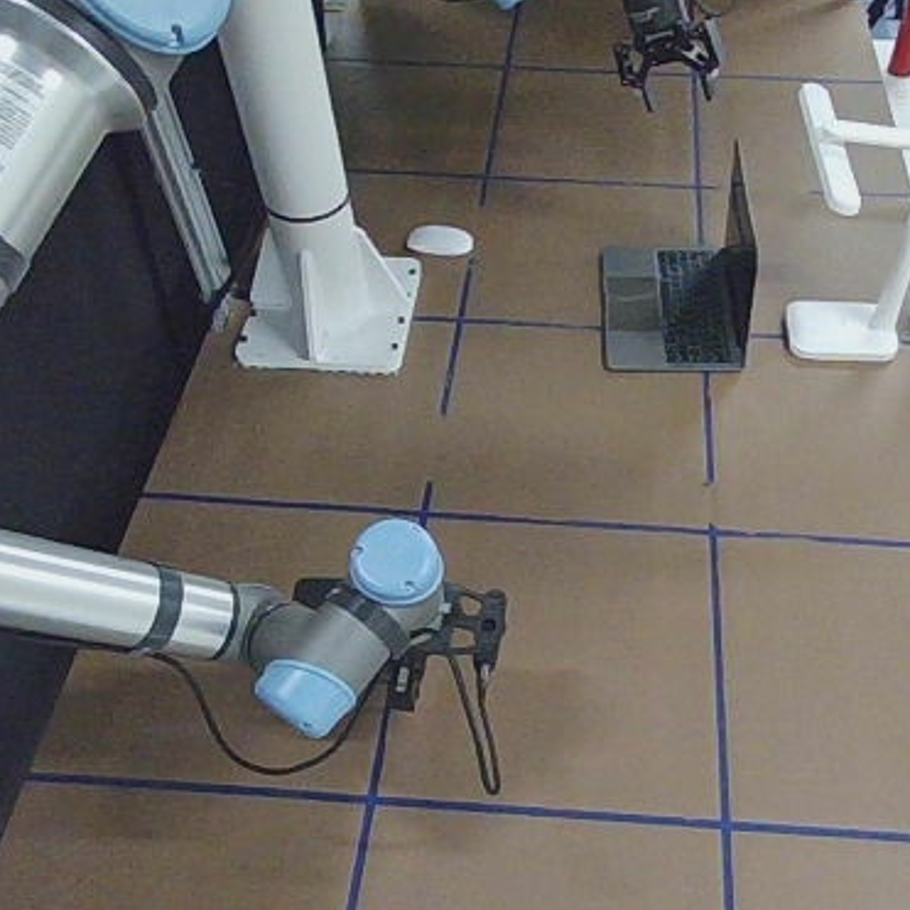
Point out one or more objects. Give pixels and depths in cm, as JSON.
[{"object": "white desk lamp", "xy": [869, 329], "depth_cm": 144.0}, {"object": "white computer mouse", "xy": [425, 239], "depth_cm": 157.8}]
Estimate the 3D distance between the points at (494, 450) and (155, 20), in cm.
81.7
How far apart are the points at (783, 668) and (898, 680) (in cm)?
14.1
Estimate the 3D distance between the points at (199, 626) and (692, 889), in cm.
57.4
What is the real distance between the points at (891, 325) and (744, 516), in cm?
44.3
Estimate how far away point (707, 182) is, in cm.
170.3
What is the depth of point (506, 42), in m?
2.001
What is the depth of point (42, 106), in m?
0.531
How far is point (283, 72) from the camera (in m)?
1.103
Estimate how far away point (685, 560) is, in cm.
121.3
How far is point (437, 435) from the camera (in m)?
1.342
